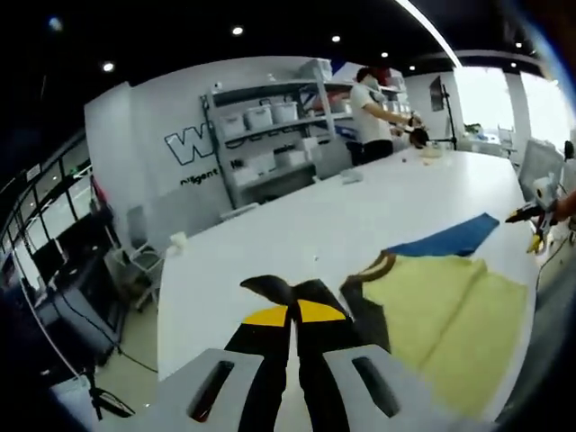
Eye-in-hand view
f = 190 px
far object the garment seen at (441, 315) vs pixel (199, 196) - pixel (199, 196)
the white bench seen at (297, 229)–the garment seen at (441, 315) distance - 53.5 centimeters
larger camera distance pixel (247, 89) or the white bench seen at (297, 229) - pixel (247, 89)
